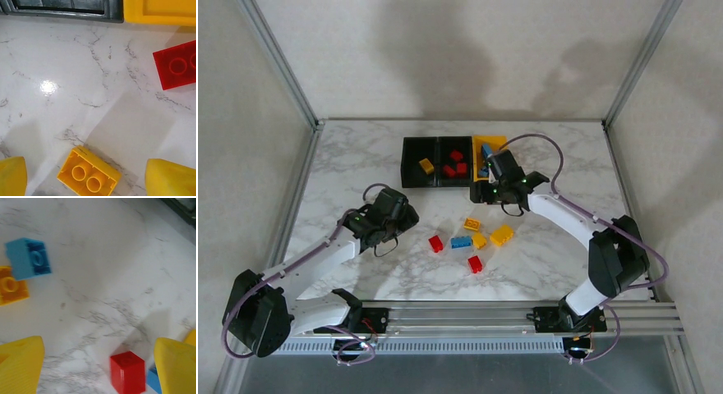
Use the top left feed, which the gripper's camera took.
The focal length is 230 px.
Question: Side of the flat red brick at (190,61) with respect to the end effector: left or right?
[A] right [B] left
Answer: [A]

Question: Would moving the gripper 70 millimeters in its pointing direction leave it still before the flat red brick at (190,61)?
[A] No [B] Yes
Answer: [B]

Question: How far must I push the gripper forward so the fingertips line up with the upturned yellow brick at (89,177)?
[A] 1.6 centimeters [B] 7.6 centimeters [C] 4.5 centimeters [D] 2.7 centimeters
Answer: [B]

